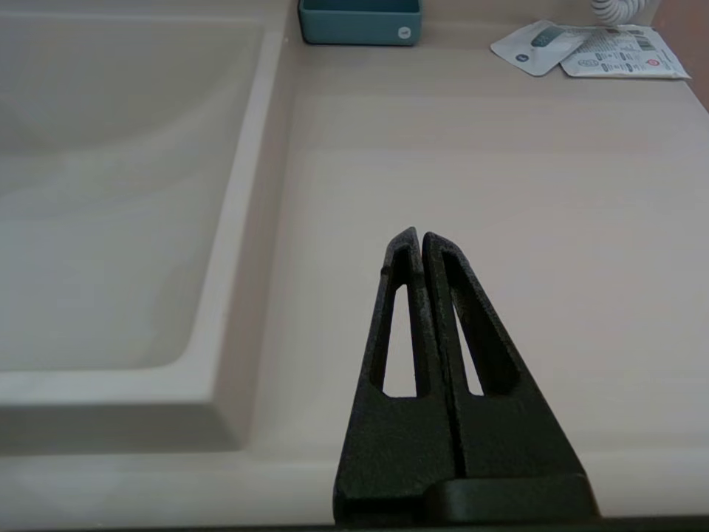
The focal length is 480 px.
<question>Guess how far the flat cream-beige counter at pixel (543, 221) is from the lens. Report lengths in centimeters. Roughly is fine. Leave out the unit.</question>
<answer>33</answer>
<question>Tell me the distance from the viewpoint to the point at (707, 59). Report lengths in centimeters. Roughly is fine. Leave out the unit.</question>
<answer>52</answer>
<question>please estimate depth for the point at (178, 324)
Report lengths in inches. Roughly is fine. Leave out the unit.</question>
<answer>13</answer>
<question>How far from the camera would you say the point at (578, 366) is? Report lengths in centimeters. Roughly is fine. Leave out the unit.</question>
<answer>26</answer>
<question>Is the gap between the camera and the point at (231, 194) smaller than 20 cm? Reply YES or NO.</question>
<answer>NO.</answer>
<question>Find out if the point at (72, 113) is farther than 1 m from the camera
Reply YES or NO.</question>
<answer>NO.</answer>
